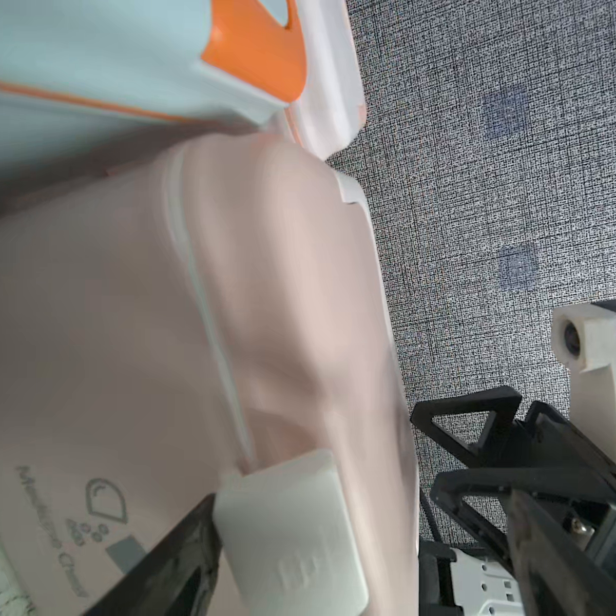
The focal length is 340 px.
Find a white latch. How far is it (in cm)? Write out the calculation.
Pixel: (292, 527)
Edges: (228, 561), (352, 529)
Size in the image = √((352 - 228)² + (561 - 529)²) = 128 px
Real size ≈ 3.2 cm
Distance from the camera = focal length · real size / size in the image = 340 · 3.2 / 128 = 8.5 cm
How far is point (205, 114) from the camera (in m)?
0.10
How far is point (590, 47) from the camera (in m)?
0.52
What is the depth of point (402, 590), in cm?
13.9
